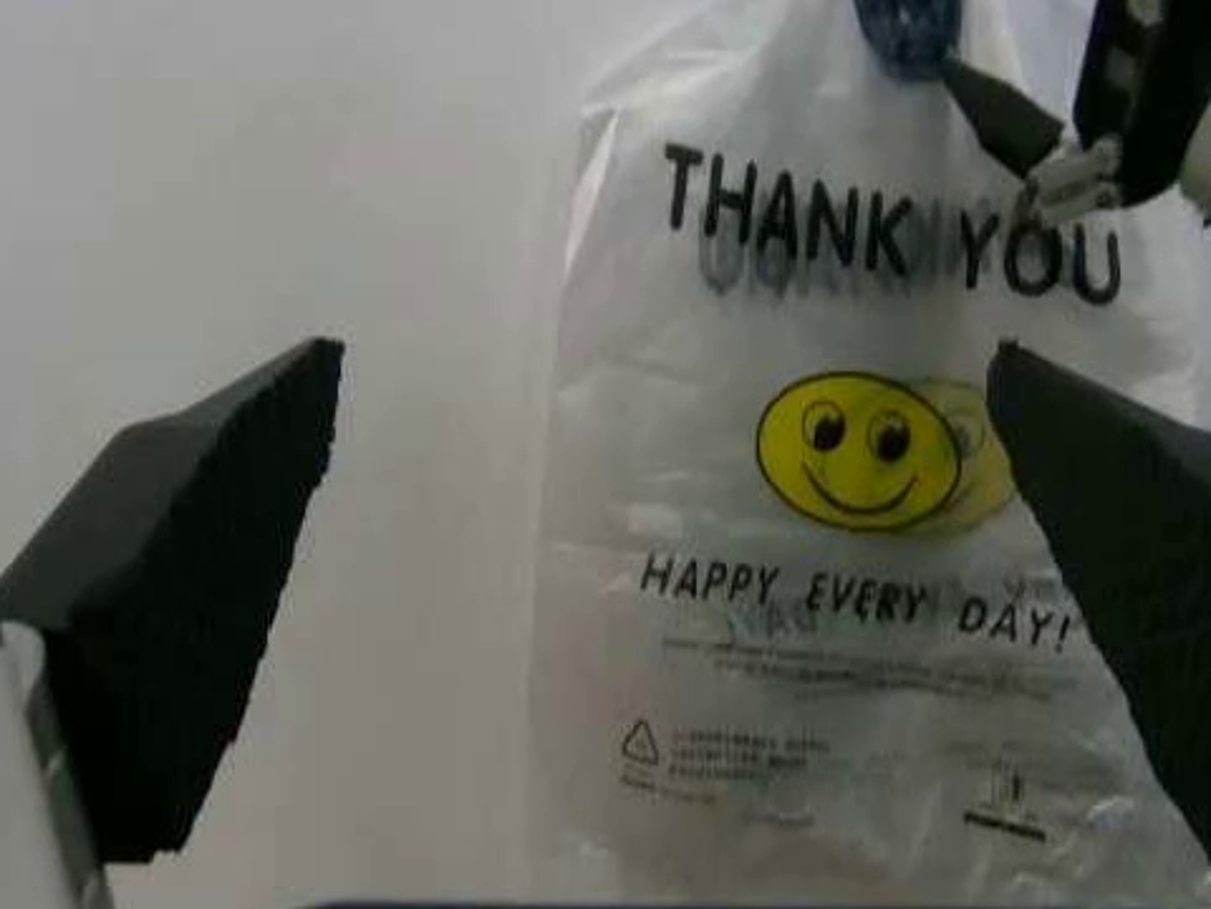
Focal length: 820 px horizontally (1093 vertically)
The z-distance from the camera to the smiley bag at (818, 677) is 0.41m.
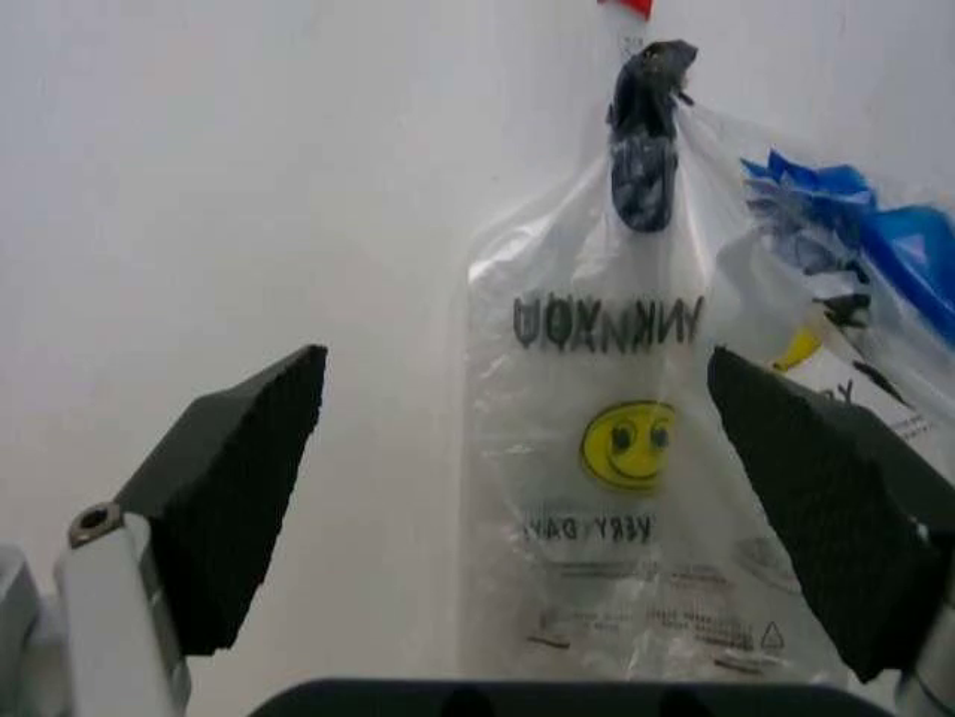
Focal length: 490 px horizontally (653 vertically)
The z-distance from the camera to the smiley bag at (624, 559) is 0.44m.
